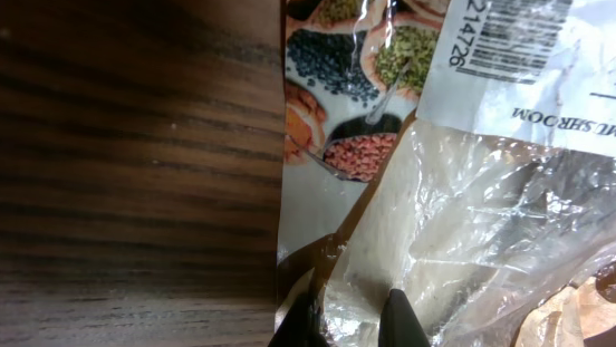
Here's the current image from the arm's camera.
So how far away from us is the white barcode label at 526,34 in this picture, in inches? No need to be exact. Looks like 2 in.
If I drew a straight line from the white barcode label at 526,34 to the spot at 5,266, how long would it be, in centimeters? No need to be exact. It comes to 9 cm.
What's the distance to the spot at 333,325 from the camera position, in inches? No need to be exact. 4 in, roughly.
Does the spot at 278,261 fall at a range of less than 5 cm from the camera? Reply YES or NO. NO.
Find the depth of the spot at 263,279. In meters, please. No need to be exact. Around 0.09 m.
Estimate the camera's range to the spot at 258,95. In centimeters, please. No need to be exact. 6 cm from the camera.
